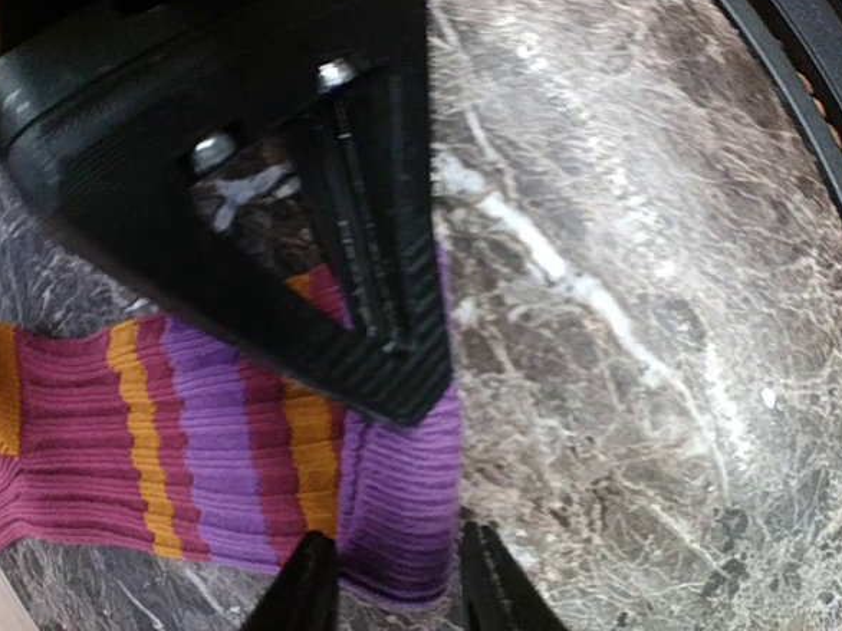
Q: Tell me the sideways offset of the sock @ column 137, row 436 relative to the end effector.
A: Left 7.2 centimeters
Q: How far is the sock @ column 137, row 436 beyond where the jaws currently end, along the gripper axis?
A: 3.0 centimeters
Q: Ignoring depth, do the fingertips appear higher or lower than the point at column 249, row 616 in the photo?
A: Higher
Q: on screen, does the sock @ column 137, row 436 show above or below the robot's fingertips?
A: Above
